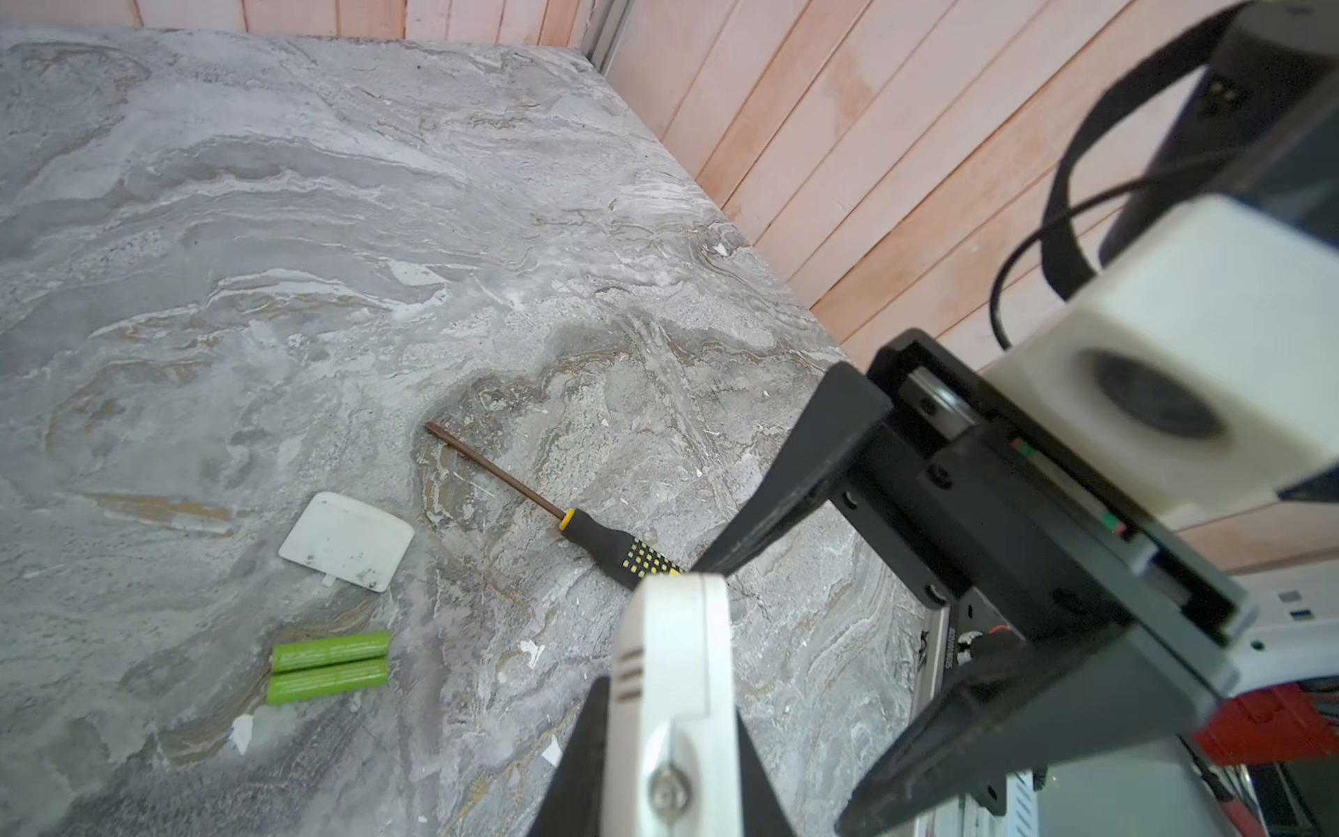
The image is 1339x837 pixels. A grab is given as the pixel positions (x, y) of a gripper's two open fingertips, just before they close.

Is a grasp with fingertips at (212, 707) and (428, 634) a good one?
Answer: Yes

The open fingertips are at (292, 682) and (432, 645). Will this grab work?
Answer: No

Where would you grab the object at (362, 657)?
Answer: [[327, 727], [335, 614]]

